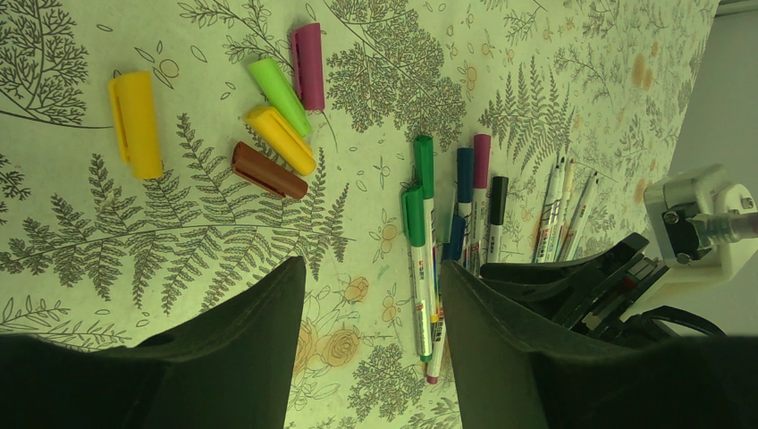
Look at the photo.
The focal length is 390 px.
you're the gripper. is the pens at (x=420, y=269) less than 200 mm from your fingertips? Yes.
